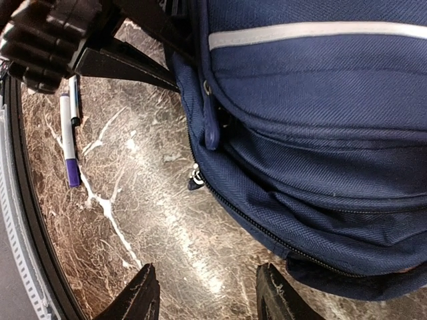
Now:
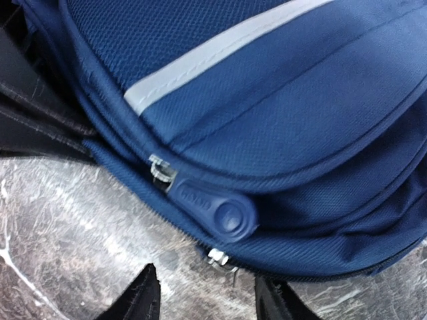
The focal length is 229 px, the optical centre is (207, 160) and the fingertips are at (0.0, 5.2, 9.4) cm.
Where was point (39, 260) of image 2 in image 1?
[151, 221]
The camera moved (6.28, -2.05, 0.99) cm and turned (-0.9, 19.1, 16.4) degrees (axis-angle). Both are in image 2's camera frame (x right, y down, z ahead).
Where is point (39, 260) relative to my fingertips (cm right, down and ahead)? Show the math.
Match in image 1: (151, 221)
Lens distortion: too large to triangulate
Depth by eye ~ 15.3 cm
Right of the camera ~ -15.1 cm
Down from the camera ~ 9.0 cm
From the fingertips = (right, down, depth) - fingertips = (-15.1, 9.0, 15.3) - (0.0, 5.2, 9.4) = (-15.1, 3.8, 5.9) cm
Between the fingers? no
